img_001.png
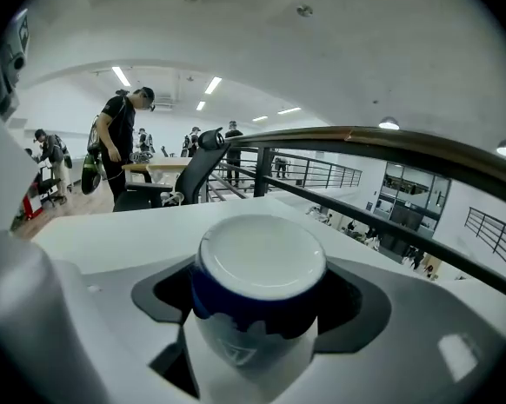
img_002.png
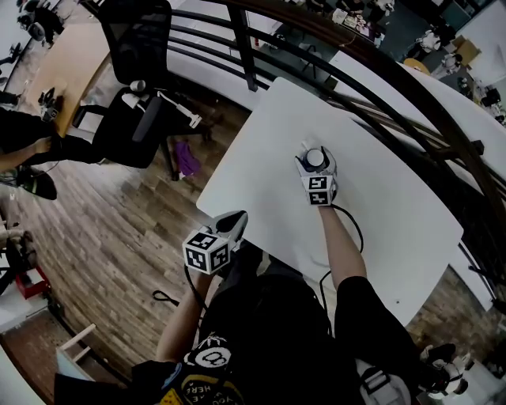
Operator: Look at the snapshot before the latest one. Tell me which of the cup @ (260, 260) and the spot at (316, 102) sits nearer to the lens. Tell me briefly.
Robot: It looks like the cup @ (260, 260) is nearer.
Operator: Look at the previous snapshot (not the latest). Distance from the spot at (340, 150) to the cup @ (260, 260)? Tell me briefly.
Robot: Around 40.4 cm, point to point.
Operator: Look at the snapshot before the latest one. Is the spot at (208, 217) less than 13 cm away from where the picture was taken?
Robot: no
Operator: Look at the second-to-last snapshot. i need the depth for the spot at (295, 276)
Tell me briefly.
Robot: The depth is 6.4 cm.
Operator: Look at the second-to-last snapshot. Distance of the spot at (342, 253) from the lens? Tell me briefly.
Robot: Its depth is about 18.3 cm.
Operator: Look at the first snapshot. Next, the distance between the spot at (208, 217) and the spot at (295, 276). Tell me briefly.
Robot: Roughly 22.4 cm.
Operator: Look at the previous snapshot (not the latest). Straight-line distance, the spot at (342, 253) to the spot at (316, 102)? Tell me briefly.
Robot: I'd say 358.0 cm.
